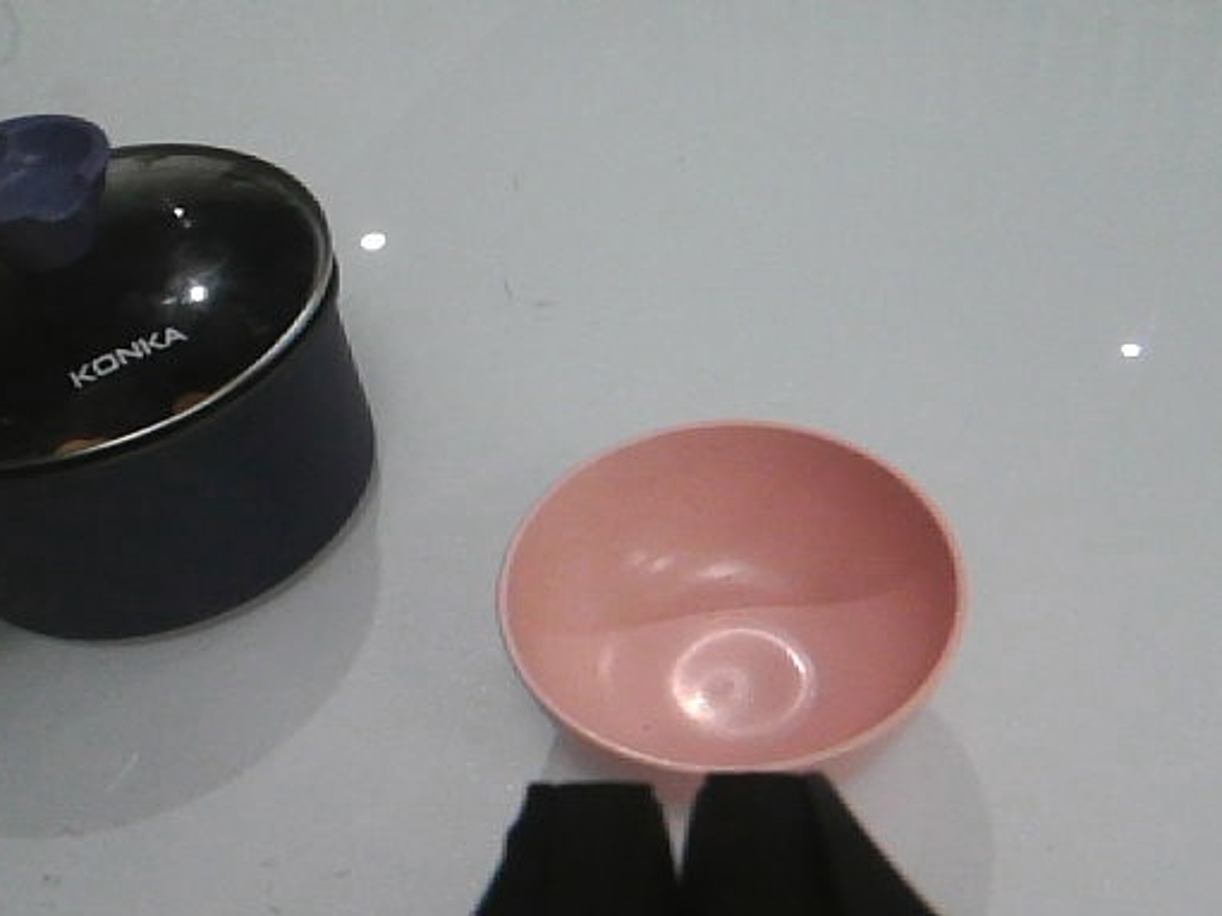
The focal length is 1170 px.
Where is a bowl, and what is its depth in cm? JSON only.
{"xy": [735, 596], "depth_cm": 40.7}
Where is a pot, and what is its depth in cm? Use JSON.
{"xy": [135, 436], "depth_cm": 36.2}
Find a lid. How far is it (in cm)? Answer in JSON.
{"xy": [92, 292], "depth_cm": 41.6}
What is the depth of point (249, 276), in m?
0.431
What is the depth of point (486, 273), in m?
0.574
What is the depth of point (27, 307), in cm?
40.8
